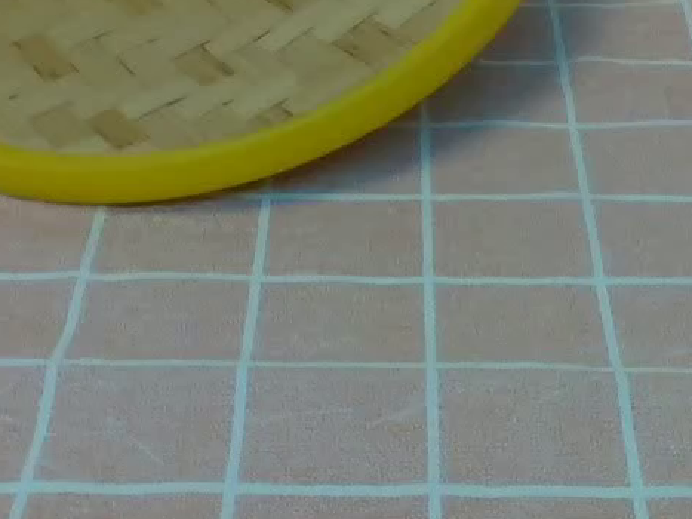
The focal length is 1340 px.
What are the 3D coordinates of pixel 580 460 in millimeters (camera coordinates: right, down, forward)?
(56, 48, 315)

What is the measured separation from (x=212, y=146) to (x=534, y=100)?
0.373 feet

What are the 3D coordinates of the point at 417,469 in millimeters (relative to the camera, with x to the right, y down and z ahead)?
(17, 50, 314)

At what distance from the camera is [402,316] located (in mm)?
357

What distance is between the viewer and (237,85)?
42.3 cm

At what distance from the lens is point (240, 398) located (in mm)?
333

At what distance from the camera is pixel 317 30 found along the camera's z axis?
43.5cm

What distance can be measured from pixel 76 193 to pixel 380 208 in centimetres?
8.9

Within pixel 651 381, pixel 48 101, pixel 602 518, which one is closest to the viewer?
pixel 602 518

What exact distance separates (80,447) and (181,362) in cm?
3.6

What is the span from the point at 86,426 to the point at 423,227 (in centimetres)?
11.6

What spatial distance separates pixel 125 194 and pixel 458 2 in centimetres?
11.7

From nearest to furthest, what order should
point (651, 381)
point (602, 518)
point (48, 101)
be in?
point (602, 518) → point (651, 381) → point (48, 101)

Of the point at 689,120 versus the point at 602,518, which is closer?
the point at 602,518

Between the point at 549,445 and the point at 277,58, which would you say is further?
the point at 277,58

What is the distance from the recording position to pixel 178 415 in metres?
0.329

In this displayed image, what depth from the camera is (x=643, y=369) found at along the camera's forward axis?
340mm

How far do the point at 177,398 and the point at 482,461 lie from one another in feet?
0.256

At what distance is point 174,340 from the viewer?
351 mm

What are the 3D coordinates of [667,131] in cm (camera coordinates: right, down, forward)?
(10.2, -4.1, 42.5)

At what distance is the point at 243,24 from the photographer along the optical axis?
44.8cm

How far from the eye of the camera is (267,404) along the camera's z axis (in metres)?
0.332
